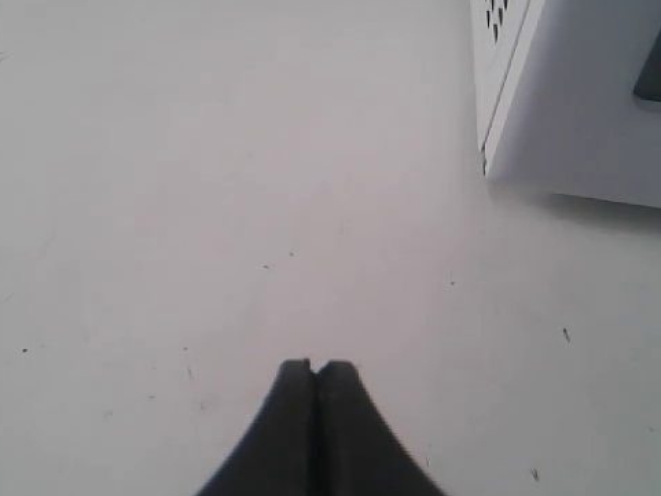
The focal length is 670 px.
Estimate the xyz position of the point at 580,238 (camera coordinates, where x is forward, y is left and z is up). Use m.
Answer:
(0.354, -0.128, 0.005)

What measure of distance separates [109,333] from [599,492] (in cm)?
19.4

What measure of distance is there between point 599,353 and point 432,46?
0.284 meters

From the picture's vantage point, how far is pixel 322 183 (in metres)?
0.364

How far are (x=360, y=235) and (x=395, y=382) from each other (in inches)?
3.45

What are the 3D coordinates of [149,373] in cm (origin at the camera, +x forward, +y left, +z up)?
(26.2, 7.0, -4.8)

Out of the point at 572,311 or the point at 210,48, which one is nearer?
the point at 572,311

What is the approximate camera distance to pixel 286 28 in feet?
1.633

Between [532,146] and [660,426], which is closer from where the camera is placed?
[660,426]

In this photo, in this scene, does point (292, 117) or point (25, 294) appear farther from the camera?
point (292, 117)

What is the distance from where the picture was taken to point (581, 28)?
10.88 inches

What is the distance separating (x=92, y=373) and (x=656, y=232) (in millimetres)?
288

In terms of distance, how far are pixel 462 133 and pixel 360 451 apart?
34.9 cm

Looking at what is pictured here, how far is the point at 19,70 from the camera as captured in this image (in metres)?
0.417

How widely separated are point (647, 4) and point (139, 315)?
0.237 meters

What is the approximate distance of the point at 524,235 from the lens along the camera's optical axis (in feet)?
1.148

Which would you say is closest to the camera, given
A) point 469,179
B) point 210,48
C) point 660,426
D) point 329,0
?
point 660,426

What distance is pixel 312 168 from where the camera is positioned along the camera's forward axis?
0.373 metres

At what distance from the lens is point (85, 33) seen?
461 mm

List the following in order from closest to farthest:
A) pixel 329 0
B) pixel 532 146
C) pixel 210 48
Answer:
pixel 532 146 < pixel 210 48 < pixel 329 0

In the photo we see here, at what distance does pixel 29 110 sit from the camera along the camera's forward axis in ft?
1.265

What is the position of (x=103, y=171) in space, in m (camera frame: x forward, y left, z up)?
(0.352, 0.119, 0.041)

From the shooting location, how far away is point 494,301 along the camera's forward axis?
0.312 m
